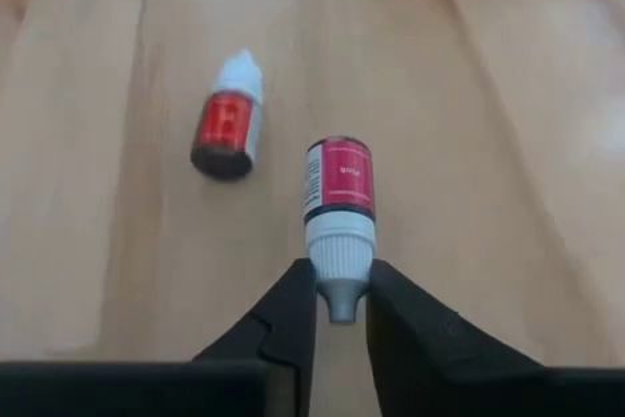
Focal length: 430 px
To grasp the pink-labelled vial at (340, 180), the gripper must open about 1.6 cm.
The distance between the lens and the pink-labelled vial at (340, 180) is 10.6 cm.
